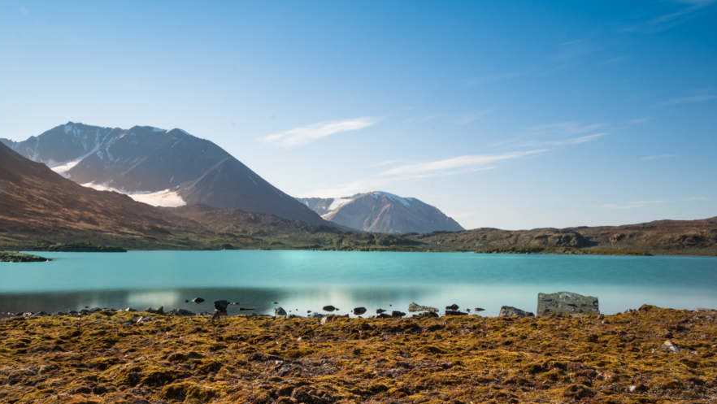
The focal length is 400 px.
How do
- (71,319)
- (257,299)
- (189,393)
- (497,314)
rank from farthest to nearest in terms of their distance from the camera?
(257,299) > (497,314) > (71,319) > (189,393)

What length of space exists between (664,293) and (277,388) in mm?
56436

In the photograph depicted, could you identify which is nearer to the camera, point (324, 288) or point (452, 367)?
point (452, 367)

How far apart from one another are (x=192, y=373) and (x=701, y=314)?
99.2ft

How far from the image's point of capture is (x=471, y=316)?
27.4 meters

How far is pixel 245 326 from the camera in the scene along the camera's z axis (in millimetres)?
24617

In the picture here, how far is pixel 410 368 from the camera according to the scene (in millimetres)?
14056

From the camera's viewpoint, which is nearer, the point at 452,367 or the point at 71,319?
the point at 452,367

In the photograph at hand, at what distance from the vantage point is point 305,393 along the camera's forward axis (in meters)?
10.5

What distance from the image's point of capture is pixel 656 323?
22463 mm

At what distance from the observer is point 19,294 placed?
41.1m

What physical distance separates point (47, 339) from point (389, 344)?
1592cm

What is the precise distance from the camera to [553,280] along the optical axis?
6815 centimetres

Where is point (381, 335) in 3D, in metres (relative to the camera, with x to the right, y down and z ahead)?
(1.24, 7.18, 21.62)

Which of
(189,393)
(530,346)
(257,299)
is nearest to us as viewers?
(189,393)

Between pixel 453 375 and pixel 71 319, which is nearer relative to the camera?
pixel 453 375

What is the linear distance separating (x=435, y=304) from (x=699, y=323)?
2086 centimetres

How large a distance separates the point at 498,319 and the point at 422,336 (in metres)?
7.58

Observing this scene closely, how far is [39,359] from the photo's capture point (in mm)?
14562

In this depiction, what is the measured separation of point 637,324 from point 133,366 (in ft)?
81.7

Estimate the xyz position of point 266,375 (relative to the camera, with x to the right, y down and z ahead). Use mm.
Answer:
(-2982, 5655, 13075)

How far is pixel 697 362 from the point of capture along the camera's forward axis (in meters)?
13.9

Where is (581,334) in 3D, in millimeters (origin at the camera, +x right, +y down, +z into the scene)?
(11016, 6594, 19924)
